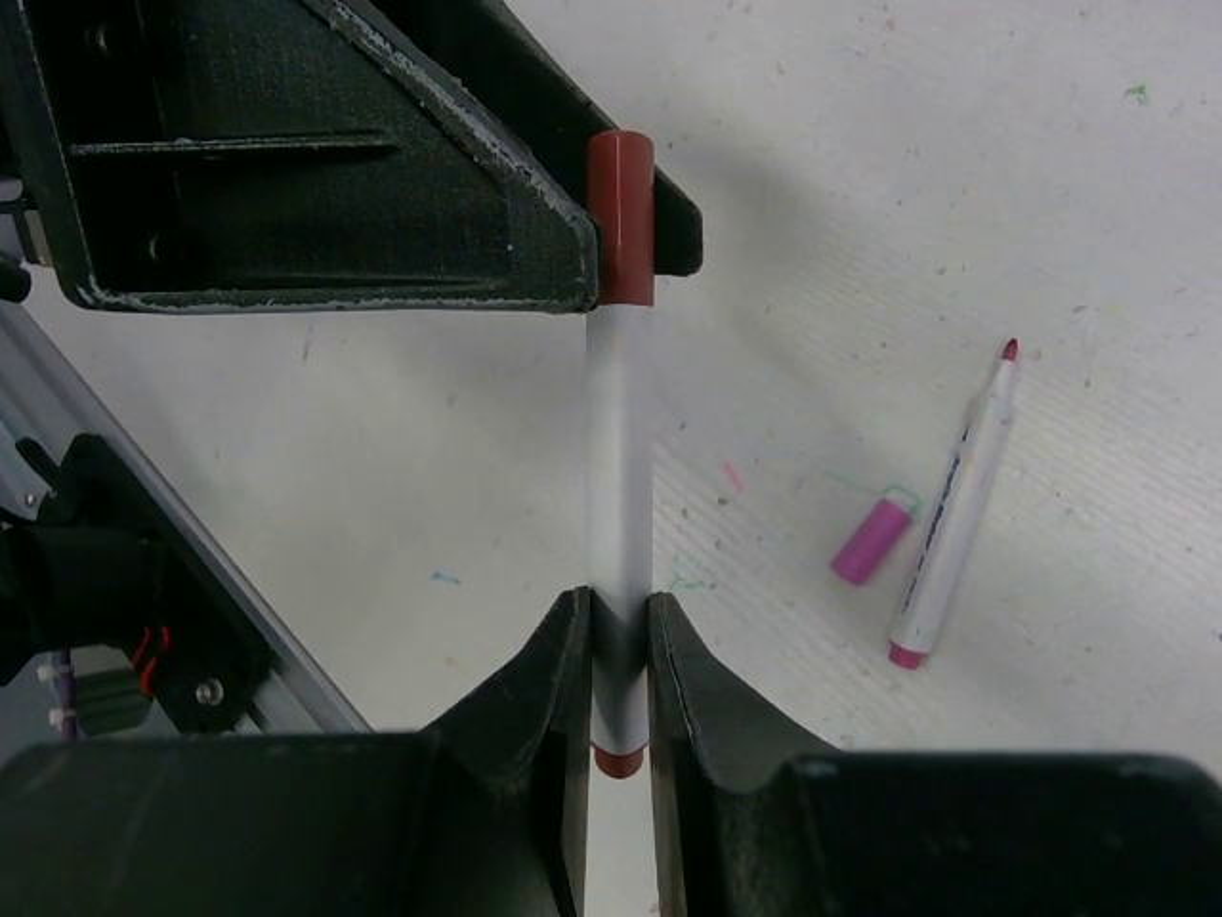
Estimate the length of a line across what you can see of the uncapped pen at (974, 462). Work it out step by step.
Real span: about 11.3 cm
Endpoints: (903, 668), (1017, 341)
Span in pixels = sqrt((1017 - 903)^2 + (668 - 341)^2) = 346 px
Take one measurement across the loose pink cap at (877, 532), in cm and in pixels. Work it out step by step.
Real span: about 3.1 cm
Endpoints: (844, 578), (899, 505)
Span in pixels = sqrt((899 - 844)^2 + (578 - 505)^2) = 91 px
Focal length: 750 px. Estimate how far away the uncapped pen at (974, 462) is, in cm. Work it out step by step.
Depth = focal length * real span / span in pixels = 750 * 11.3 / 346 = 24.5 cm
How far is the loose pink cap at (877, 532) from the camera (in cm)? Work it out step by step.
Depth = focal length * real span / span in pixels = 750 * 3.1 / 91 = 25.5 cm
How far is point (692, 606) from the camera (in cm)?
28.6
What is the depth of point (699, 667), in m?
0.104
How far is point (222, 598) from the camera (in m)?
0.384
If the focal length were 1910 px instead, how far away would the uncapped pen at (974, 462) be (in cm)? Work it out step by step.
Depth = focal length * real span / span in pixels = 1910 * 11.3 / 346 = 62.4 cm
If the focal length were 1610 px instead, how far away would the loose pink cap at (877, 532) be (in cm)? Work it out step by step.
Depth = focal length * real span / span in pixels = 1610 * 3.1 / 91 = 54.8 cm
